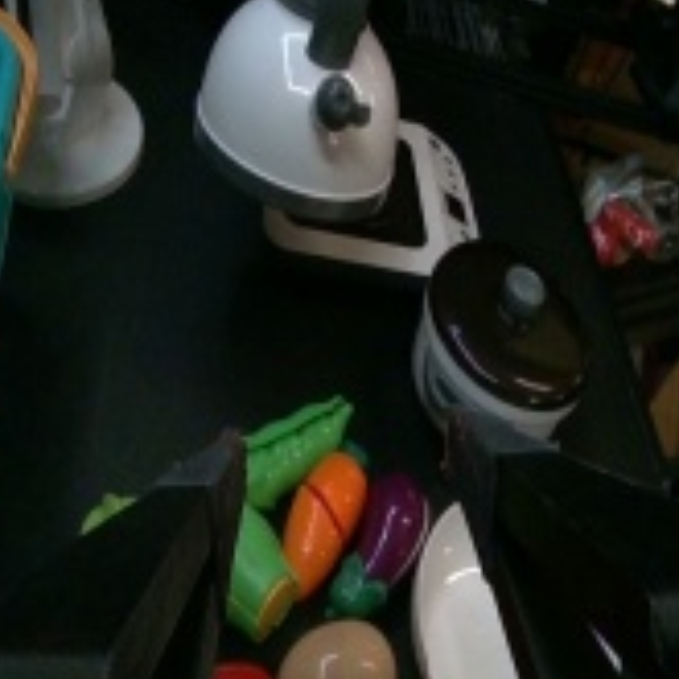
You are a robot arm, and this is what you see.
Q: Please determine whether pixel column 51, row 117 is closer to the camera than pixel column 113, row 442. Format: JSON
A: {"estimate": false}
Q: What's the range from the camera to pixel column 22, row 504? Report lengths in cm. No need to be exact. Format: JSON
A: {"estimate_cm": 35}
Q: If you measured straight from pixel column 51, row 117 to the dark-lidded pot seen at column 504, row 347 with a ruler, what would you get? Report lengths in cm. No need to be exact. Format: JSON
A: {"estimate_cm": 34}
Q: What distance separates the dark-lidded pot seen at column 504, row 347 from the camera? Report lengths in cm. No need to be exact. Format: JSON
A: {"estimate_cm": 41}
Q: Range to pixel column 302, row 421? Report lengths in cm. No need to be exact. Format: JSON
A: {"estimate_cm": 39}
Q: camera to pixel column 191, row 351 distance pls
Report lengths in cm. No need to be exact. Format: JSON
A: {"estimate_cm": 43}
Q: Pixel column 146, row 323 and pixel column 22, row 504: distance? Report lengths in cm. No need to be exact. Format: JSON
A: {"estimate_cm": 12}
